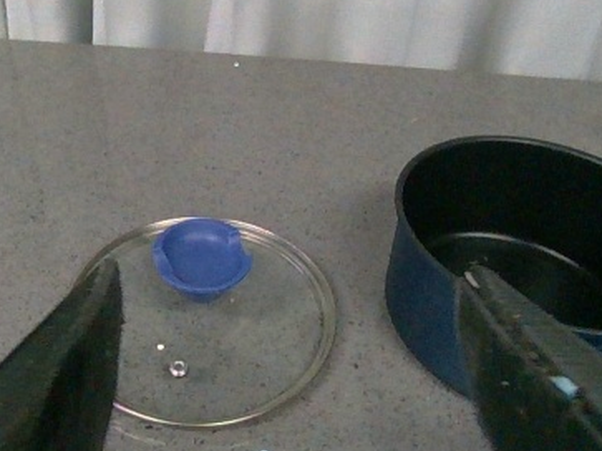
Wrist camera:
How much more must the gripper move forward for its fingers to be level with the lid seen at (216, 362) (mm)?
195 mm.
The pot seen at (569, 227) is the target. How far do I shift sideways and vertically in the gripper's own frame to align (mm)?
226 mm to the right; 201 mm down.
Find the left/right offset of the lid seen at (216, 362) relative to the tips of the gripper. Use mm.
13 mm to the left.
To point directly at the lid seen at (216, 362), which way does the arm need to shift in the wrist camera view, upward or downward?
Down.
